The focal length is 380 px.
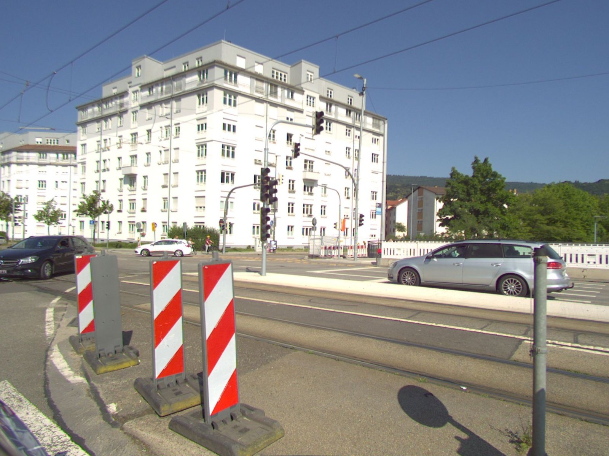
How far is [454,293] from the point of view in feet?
30.3

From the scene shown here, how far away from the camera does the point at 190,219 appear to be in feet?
139

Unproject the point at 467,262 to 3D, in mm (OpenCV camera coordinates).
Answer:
(4302, 896, 10011)

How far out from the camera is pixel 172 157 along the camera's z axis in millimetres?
44690

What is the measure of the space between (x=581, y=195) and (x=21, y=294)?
68349mm

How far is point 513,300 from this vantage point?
27.5ft

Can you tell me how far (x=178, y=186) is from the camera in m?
43.8

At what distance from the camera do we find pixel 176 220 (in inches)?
1728

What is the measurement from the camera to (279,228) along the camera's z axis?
46.4 metres

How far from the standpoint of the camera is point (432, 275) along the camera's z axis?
1059 centimetres

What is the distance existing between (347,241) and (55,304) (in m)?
47.3

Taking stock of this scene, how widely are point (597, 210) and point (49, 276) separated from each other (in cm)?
6937

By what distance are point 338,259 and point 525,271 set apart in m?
21.1

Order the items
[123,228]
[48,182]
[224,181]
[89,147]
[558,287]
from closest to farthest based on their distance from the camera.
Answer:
[558,287], [224,181], [123,228], [89,147], [48,182]

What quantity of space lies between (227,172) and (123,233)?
18.4m

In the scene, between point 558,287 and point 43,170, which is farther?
point 43,170

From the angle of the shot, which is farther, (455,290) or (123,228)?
(123,228)

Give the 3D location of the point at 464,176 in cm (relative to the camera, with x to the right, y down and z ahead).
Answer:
(1710, -540, 4058)

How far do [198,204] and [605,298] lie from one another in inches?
1490

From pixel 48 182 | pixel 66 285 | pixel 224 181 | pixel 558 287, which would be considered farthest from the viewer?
pixel 48 182

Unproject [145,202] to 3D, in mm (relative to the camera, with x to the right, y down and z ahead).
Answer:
(-19927, -3080, 47593)

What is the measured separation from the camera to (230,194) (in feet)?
119

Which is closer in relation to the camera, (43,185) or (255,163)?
(255,163)
